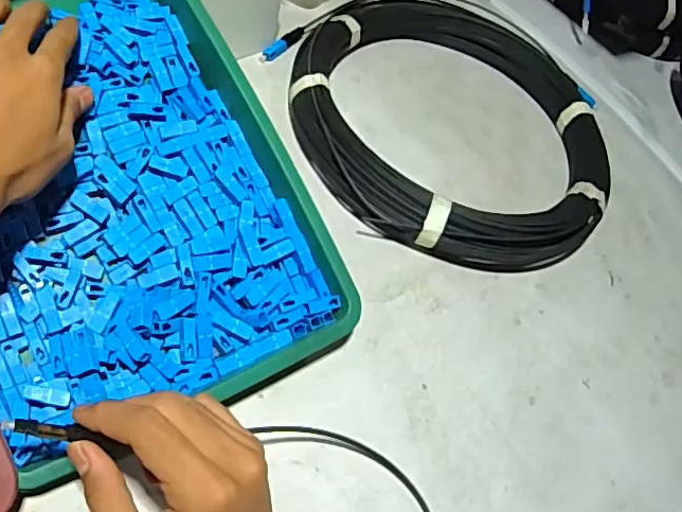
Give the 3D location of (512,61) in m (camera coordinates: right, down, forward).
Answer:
(0.182, -0.184, 0.621)

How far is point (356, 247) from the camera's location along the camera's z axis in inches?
18.84

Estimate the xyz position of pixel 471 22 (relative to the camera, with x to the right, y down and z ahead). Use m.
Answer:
(0.143, -0.223, 0.617)

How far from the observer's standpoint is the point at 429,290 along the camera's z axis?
468mm

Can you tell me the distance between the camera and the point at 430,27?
0.608 metres

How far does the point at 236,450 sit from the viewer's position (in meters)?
0.271

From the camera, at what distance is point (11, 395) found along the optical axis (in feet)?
1.045

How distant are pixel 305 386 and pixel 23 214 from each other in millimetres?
203

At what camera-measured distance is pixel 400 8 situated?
0.600m

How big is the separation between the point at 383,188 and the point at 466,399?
15.8 cm

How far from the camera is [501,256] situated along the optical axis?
480 mm

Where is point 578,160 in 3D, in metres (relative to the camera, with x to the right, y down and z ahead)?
(0.224, -0.081, 0.569)

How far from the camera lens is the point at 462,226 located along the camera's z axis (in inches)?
18.45

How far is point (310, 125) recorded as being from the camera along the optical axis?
495 mm
